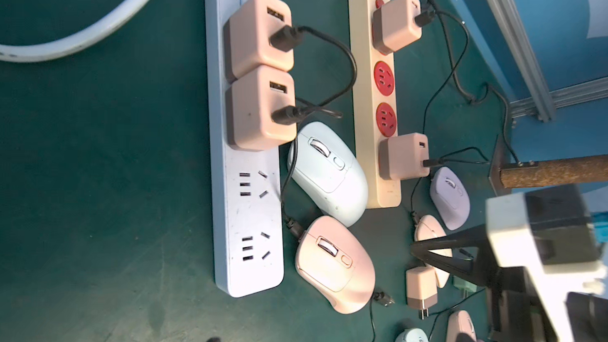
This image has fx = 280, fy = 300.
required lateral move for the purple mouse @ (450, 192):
right
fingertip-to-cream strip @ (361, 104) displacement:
0.03 m right / 0.02 m up / 0.25 m forward
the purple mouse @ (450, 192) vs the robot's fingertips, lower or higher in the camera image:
higher
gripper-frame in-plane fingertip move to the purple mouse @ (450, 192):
0.17 m right / 0.11 m down
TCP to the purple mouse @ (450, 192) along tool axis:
0.31 m
